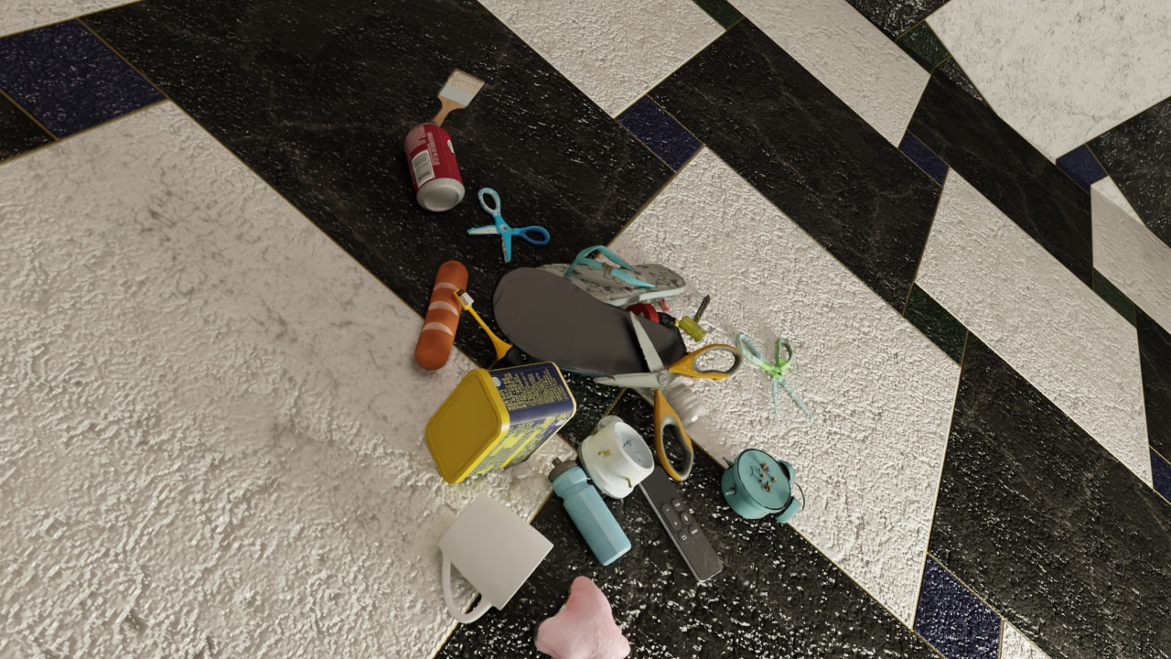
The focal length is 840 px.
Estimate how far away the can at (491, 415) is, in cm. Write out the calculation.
Opposite edges: (426, 443), (572, 394)
True size across the view ≈ 16.4 cm
Size in the image = √((572 - 426)² + (443 - 394)²) = 154 px
Distance from the camera = focal length × true size / size in the image = 840 × 16.4 / 154 = 89.5 cm
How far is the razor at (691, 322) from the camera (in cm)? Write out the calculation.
Opposite edges: (677, 326), (710, 297)
True size across the view ≈ 6.7 cm
Size in the image = √((710 - 677)² + (326 - 297)²) = 44 px
Distance from the camera = focal length × true size / size in the image = 840 × 6.7 / 44 = 127.9 cm
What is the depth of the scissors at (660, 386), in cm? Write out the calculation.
Opposite edges: (730, 345), (669, 476)
True size across the view ≈ 18.3 cm
Size in the image = √((730 - 669)² + (476 - 345)²) = 145 px
Distance from the camera = focal length × true size / size in the image = 840 × 18.3 / 145 = 106.0 cm
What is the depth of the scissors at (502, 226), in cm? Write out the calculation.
Opposite edges: (477, 191), (546, 244)
True size across the view ≈ 12.1 cm
Size in the image = √((546 - 477)² + (244 - 191)²) = 87 px
Distance from the camera = focal length × true size / size in the image = 840 × 12.1 / 87 = 116.8 cm
